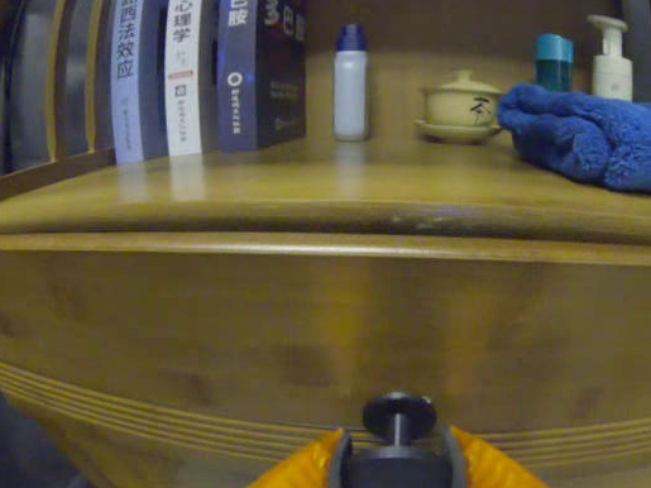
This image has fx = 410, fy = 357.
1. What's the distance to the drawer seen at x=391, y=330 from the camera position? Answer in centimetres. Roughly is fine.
Somewhere near 12 centimetres.
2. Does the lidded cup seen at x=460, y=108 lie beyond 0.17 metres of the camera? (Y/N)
Y
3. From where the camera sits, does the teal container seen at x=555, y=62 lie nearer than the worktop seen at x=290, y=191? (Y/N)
N
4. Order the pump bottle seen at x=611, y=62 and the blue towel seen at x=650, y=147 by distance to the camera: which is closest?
It's the blue towel.
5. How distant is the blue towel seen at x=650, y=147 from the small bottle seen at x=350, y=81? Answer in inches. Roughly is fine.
I'd say 11 inches.
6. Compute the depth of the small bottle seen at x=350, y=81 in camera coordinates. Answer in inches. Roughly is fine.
It's about 14 inches away.
